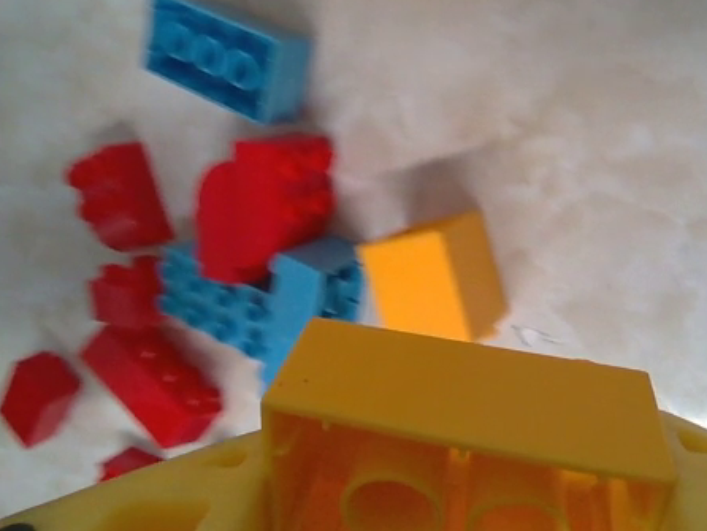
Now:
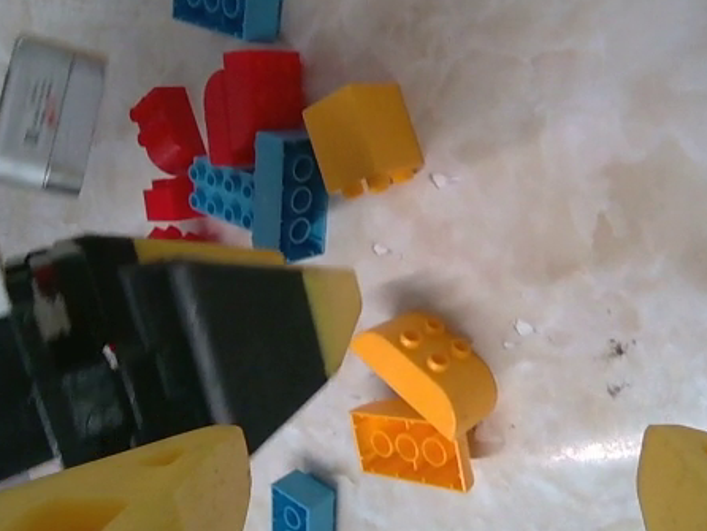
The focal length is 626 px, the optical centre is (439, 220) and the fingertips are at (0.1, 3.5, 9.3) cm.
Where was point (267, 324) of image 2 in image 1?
out of view
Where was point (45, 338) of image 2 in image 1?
out of view
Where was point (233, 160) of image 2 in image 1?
[239, 277]
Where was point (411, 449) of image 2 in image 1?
out of view
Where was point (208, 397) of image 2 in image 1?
out of view
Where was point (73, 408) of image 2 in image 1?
out of view
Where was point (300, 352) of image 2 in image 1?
out of view
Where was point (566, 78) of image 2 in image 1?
out of view
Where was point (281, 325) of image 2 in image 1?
out of view
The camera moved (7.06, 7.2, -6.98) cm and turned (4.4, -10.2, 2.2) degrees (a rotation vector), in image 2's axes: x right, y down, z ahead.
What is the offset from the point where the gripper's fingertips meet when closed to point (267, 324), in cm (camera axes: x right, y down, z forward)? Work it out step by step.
In image 1: out of view, so can't triangulate
Depth by eye ≈ 17.5 cm
Right of the camera = (x - centre x) · depth / focal length = (267 - 439) · 17.5 / 626 = -4.8 cm
Down from the camera = (y - centre y) · depth / focal length = (324 - 220) · 17.5 / 626 = 2.9 cm
Offset = (right, down, depth) - fingertips = (-4.8, 2.9, 17.5) - (0.1, 3.5, 9.3) = (-4.9, -0.6, 8.2) cm
Between the fingers? no
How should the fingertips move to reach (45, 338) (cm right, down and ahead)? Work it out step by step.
In image 1: out of view, so can't triangulate
Depth by eye ≈ 15.7 cm
Right of the camera = (x - centre x) · depth / focal length = (45 - 439) · 15.7 / 626 = -9.9 cm
Down from the camera = (y - centre y) · depth / focal length = (338 - 220) · 15.7 / 626 = 3.0 cm
Offset = (right, down, depth) - fingertips = (-9.9, 3.0, 15.7) - (0.1, 3.5, 9.3) = (-10.0, -0.5, 6.4) cm
Between the fingers? no
